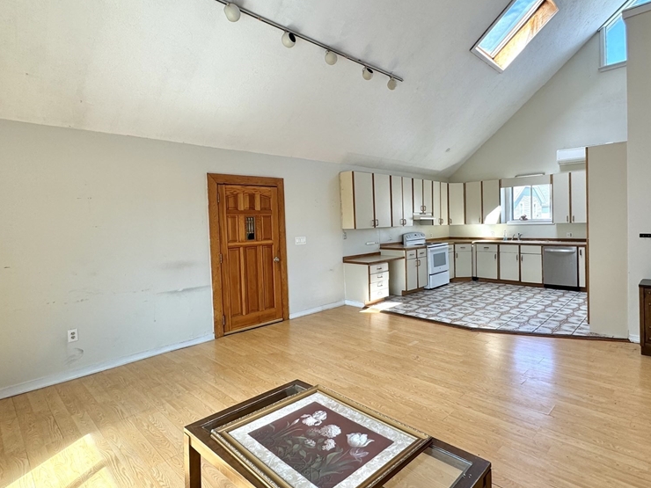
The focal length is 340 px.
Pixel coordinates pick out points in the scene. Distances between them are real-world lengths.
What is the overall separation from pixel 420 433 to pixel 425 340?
2.58 metres

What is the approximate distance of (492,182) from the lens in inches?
272

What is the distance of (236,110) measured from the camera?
390 cm

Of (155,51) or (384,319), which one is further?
(384,319)

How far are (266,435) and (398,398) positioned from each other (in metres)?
1.42

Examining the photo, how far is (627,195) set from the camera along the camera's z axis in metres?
3.15

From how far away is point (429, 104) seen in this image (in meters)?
5.04

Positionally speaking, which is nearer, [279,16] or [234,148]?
[279,16]

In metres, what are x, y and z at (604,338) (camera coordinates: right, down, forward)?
(3.01, 1.02, 3.35)

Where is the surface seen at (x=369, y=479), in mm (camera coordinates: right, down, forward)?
(161, 792, 1164)

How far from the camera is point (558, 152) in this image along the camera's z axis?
19.0 ft

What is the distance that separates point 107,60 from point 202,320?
110 inches

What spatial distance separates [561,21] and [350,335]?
5435mm

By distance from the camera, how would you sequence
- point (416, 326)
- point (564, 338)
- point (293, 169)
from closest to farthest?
point (564, 338) < point (416, 326) < point (293, 169)

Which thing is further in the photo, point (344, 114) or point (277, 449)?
point (344, 114)

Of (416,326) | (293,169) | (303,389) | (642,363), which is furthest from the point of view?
(293,169)

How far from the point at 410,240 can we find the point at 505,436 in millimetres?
4579

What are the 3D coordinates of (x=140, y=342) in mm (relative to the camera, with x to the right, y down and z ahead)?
(-1906, 1029, 3894)

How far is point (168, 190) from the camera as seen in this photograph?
4.02 m

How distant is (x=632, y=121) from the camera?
3043 mm

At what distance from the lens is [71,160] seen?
3.47 m

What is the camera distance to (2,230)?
3.19 metres

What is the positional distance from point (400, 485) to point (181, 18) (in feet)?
11.3
